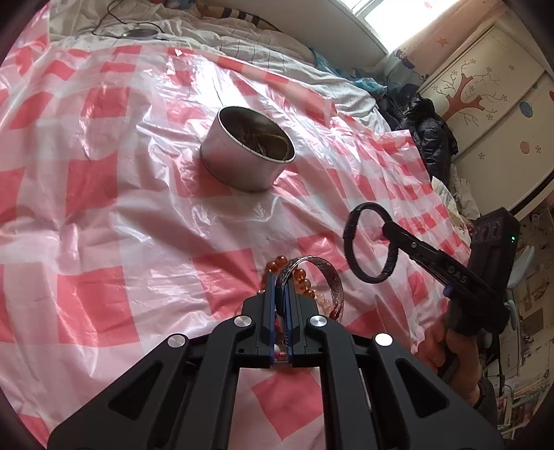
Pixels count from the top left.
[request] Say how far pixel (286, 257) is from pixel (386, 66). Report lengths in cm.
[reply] Approx. 144.1 centimeters
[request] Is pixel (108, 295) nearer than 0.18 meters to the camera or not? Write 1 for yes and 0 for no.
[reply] 1
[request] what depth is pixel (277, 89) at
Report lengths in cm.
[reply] Approx. 41.7 centimeters
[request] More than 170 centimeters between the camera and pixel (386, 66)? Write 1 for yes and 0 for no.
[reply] 0
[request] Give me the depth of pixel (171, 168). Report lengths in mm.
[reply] Approx. 178 millimeters
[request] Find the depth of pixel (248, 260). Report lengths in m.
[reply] Approx. 0.183 meters
